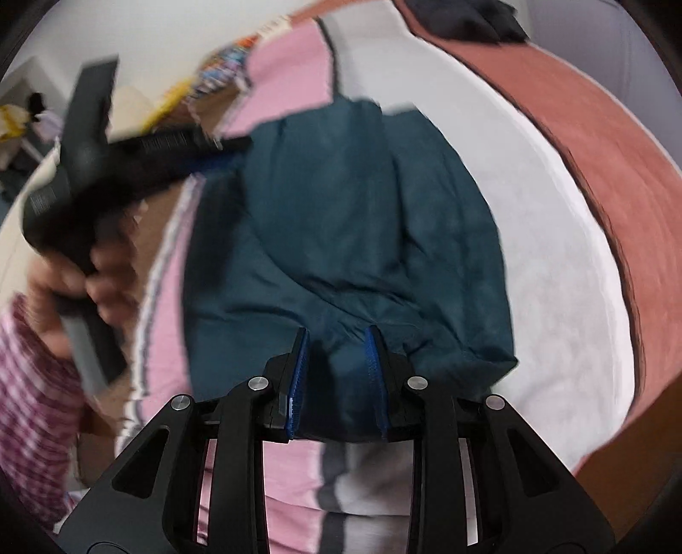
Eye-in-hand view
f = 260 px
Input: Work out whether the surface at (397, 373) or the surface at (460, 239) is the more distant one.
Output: surface at (460, 239)
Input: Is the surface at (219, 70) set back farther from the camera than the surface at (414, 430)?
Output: Yes.
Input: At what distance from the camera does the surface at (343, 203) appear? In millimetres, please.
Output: 167
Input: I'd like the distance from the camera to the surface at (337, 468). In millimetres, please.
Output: 167
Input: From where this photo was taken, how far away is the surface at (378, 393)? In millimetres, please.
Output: 80
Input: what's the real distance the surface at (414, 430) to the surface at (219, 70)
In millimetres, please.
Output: 1488
